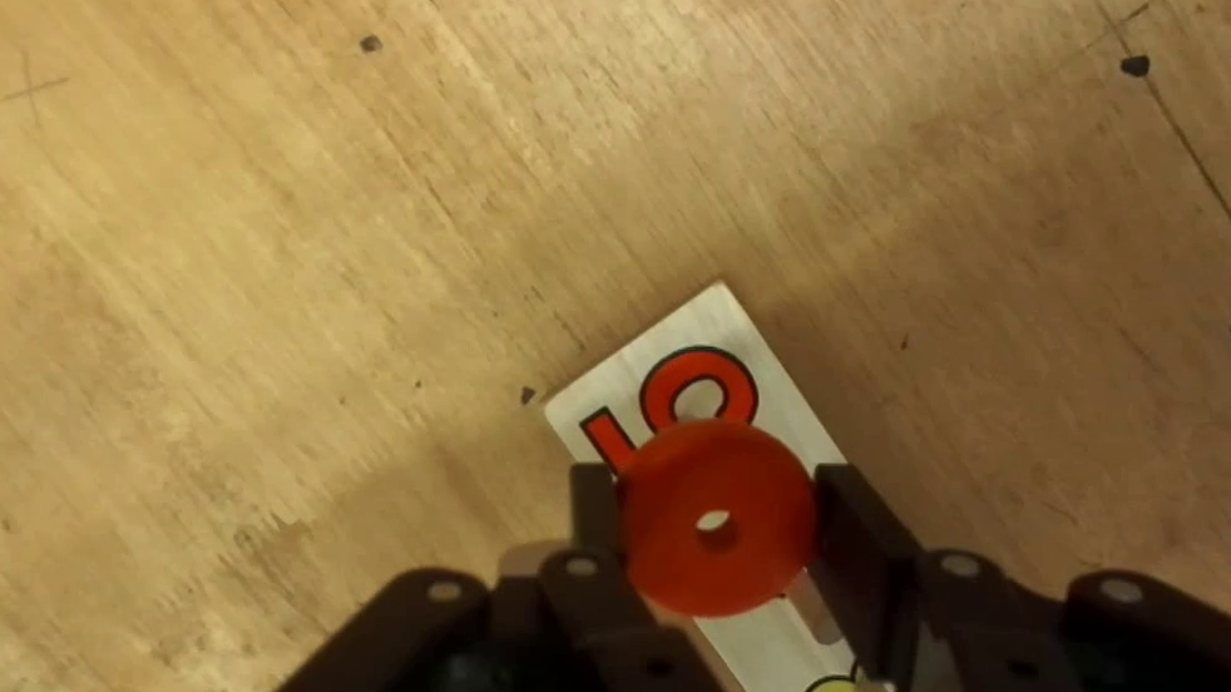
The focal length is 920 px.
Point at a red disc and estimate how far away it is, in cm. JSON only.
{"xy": [733, 579], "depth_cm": 16.3}
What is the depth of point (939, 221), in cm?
22.3
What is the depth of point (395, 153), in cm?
22.4
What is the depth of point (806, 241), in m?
0.225
